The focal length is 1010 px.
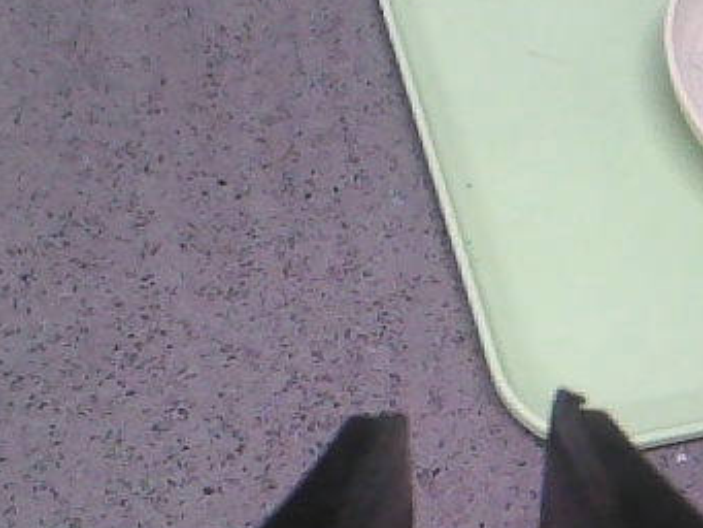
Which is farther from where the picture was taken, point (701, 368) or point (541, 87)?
point (541, 87)

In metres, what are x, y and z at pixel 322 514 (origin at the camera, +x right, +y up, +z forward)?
(-0.002, -0.023, 0.093)

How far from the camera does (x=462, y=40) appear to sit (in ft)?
1.371

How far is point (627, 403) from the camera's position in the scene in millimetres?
318

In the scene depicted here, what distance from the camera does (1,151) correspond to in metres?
0.386

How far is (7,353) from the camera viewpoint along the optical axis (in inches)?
13.22

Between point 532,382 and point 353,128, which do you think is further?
point 353,128

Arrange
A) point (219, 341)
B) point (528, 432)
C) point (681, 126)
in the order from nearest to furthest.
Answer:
point (528, 432), point (219, 341), point (681, 126)

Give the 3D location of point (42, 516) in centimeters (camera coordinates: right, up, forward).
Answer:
(-8.7, -7.1, 30.3)

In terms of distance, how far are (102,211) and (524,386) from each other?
0.527ft

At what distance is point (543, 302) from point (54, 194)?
0.578 feet

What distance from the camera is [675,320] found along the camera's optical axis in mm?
335

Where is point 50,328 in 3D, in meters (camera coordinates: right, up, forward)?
(-0.095, -0.021, 0.341)

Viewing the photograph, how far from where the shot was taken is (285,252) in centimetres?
35.7

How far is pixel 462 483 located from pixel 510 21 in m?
0.210

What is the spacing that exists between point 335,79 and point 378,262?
0.092 m

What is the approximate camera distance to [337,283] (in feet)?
1.145

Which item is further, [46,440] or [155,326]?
[155,326]

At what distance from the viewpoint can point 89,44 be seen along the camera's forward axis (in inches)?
16.50

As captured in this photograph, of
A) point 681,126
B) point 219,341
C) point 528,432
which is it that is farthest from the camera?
point 681,126

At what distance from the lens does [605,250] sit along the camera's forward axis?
35.3 cm

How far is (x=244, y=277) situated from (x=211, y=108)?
82 mm

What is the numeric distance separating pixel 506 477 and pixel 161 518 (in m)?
0.101
